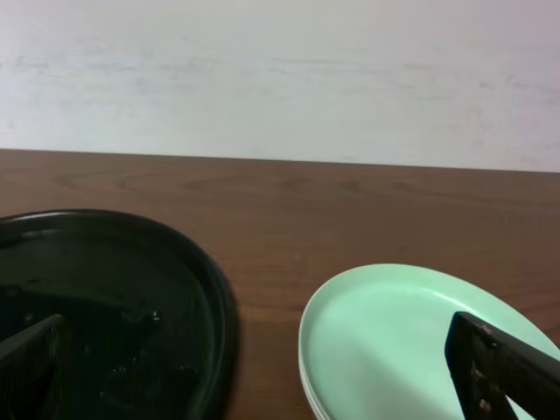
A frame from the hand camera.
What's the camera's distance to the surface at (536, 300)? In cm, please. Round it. 37 cm
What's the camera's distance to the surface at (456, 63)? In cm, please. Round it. 55 cm
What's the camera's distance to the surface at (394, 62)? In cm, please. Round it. 55 cm
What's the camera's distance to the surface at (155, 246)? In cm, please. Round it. 40 cm
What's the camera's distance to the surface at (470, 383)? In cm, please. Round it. 9 cm
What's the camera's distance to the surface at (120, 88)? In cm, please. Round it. 57 cm
